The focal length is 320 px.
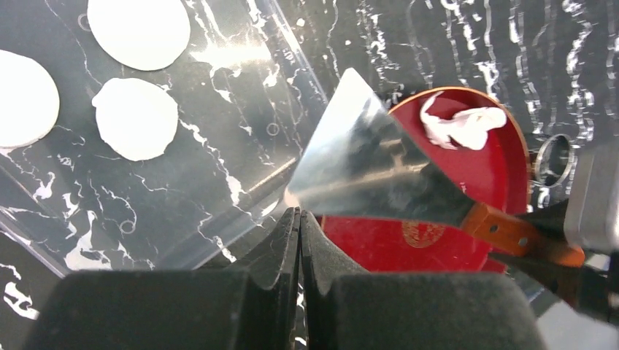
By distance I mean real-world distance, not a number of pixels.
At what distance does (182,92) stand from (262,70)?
0.068 meters

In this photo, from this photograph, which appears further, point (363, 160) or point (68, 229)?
point (68, 229)

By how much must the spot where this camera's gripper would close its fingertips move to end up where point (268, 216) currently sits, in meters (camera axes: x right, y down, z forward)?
(-0.031, 0.018, 0.147)

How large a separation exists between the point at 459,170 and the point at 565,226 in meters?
0.272

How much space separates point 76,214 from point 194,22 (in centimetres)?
17.0

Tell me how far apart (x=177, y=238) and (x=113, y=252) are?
0.159ft

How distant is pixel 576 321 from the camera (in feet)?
1.917

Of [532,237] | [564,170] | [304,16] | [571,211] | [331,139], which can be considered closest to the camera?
[571,211]

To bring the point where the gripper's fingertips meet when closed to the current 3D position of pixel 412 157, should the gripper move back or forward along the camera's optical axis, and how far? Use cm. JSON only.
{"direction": "forward", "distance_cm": 3.7}

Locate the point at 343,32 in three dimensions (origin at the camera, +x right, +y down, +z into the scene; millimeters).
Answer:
(36, -133, 286)

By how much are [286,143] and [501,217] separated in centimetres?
17.7

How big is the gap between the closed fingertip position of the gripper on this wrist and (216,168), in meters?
0.141

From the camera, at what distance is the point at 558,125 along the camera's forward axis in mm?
440

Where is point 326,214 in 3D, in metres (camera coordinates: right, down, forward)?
(0.013, 0.021, 0.182)

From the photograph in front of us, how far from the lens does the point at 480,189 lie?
0.400 metres

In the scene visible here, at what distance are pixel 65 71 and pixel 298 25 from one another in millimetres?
178

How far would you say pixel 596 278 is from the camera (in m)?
0.148

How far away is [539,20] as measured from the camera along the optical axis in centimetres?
38.2

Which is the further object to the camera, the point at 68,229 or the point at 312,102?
the point at 312,102

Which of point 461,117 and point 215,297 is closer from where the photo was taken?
point 215,297

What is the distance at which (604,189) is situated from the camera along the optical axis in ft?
0.359

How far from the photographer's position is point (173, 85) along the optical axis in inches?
9.51

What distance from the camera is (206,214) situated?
0.273 meters

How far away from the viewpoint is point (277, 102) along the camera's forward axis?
0.276 meters

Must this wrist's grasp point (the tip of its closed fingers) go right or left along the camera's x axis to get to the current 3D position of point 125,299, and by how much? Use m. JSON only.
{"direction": "left", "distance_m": 0.016}

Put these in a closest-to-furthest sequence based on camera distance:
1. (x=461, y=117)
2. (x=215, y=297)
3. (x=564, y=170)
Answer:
(x=215, y=297), (x=461, y=117), (x=564, y=170)

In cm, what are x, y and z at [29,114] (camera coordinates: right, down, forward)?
(-18.0, -4.2, 20.4)
